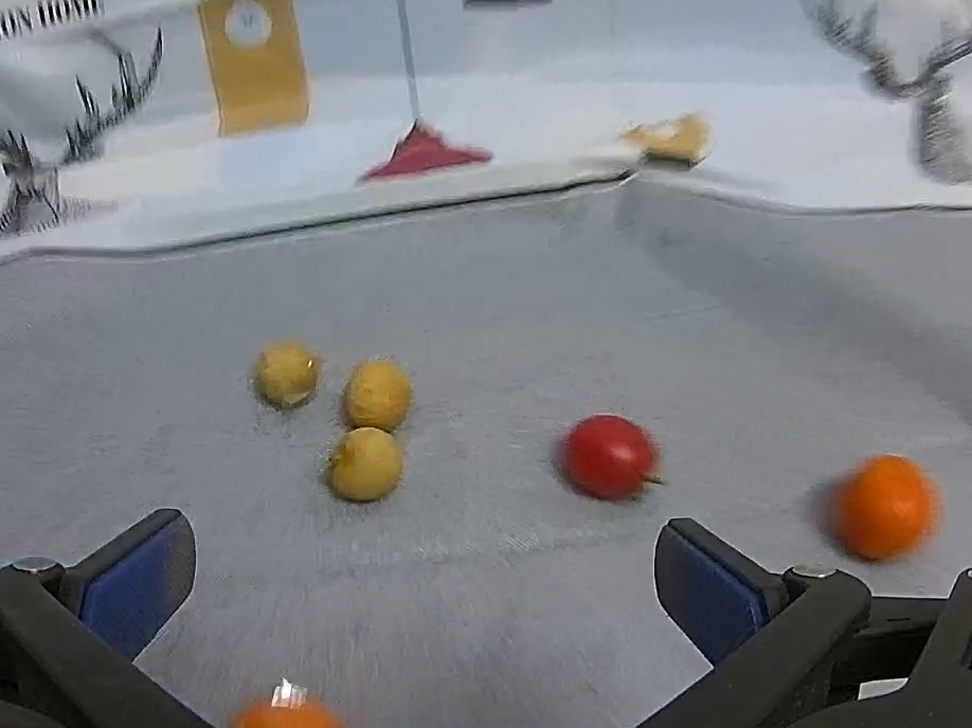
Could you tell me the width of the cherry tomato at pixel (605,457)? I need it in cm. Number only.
3.6
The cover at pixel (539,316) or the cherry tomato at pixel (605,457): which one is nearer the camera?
cherry tomato
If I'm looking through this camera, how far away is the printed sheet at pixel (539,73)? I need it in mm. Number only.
485
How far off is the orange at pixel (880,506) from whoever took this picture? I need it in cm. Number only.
23.7
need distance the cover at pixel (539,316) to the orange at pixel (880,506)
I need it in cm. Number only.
16.8
